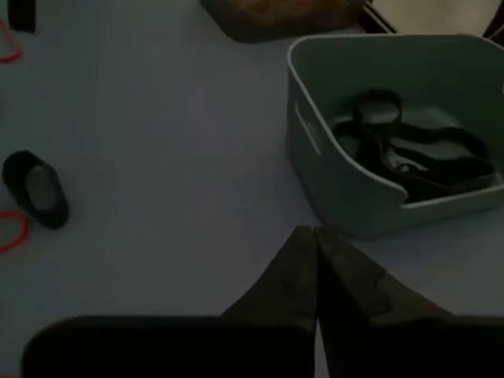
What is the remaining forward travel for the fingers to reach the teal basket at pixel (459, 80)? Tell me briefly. Looks like 25.5 cm.
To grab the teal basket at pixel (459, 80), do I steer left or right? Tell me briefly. Pretty sure it's right.
